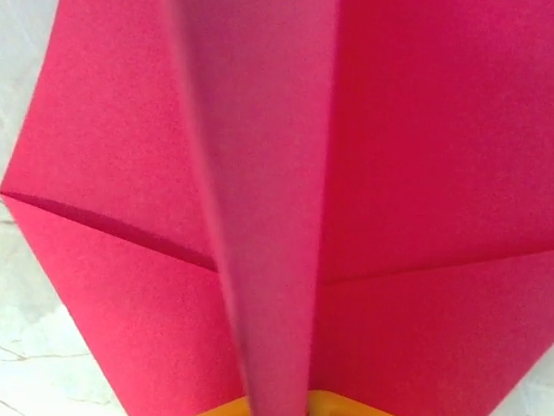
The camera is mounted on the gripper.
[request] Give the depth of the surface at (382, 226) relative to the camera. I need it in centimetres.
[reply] 8.2 centimetres.
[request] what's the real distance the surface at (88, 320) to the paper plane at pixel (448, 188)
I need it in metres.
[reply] 0.071 metres.
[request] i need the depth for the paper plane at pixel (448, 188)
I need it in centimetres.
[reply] 7.9 centimetres.
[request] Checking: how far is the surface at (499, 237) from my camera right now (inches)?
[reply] 3.2 inches.
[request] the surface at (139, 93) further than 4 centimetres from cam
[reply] Yes.
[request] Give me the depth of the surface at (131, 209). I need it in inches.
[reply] 3.3 inches.
